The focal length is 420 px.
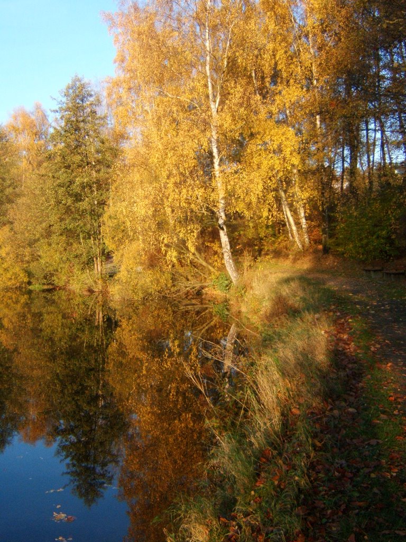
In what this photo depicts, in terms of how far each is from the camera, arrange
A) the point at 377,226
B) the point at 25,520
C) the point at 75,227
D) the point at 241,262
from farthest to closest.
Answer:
the point at 75,227 > the point at 241,262 > the point at 377,226 > the point at 25,520

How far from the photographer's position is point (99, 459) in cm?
736

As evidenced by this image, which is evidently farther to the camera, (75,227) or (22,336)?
(75,227)

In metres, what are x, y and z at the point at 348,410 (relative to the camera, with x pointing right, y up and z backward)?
(1.95, -1.88, -5.63)

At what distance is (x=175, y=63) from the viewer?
16.0 metres

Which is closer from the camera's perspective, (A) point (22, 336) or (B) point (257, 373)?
(B) point (257, 373)

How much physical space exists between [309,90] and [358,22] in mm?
3052

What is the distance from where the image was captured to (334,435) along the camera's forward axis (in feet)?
16.9

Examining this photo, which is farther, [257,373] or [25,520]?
[257,373]

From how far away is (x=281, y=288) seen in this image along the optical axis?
13.2 meters

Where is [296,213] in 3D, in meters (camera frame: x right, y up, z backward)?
(5.24, 3.20, -23.33)

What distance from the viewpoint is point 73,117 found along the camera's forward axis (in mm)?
24547

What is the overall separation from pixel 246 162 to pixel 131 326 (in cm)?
778

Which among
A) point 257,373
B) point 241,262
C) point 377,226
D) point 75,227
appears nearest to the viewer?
point 257,373

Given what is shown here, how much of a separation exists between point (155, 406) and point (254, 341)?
3.34 m

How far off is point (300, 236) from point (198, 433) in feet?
52.6

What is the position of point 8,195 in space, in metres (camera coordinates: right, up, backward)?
(-16.17, 6.27, -34.81)

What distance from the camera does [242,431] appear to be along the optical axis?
21.7ft

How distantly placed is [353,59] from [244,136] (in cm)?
480

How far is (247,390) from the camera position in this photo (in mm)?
7379

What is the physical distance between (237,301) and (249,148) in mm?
5945

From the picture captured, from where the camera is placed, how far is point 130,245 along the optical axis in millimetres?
20641

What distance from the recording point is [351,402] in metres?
5.87
